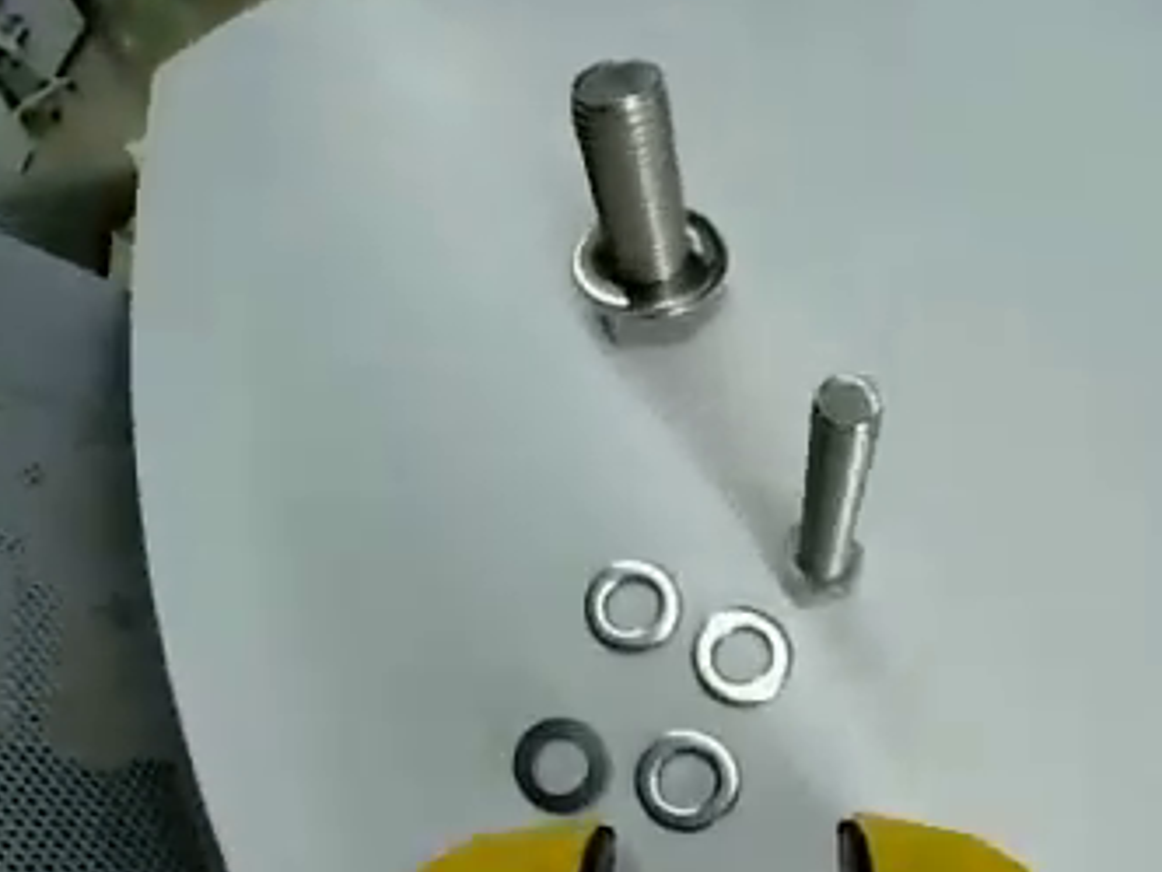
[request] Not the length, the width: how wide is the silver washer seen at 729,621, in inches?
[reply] Approx. 0.7 in
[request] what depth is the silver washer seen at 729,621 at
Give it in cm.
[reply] Approx. 14.4 cm
